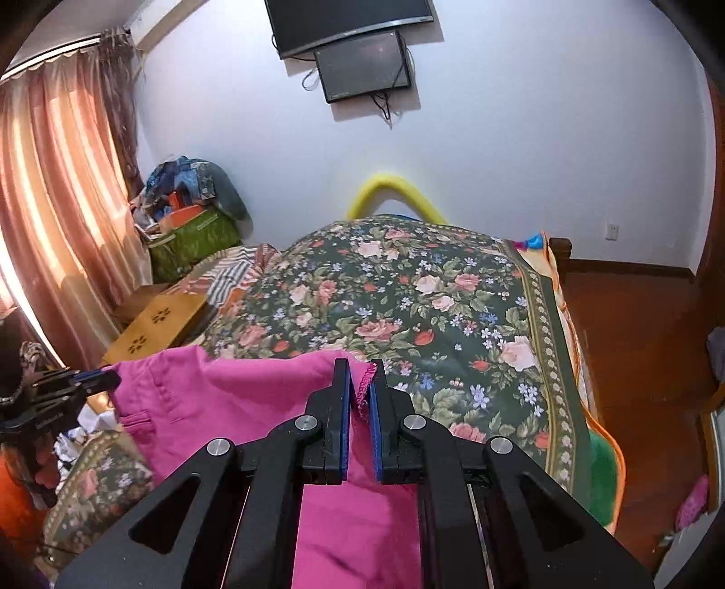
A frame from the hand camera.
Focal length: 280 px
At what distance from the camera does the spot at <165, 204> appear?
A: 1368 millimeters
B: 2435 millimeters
A
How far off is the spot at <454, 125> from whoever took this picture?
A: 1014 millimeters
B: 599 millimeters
A
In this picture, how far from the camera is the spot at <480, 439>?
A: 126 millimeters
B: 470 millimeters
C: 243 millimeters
C
